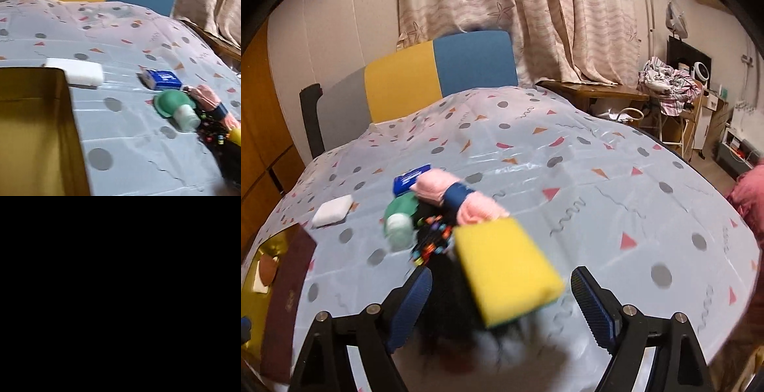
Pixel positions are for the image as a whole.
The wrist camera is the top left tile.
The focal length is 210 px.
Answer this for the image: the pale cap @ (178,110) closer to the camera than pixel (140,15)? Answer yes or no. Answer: Yes.
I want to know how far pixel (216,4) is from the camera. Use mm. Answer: 1176 mm.
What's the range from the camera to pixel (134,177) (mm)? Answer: 235 mm.
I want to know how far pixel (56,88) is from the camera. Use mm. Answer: 286 mm.
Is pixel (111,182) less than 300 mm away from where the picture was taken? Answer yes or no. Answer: Yes.
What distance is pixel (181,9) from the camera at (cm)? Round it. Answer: 130 cm.
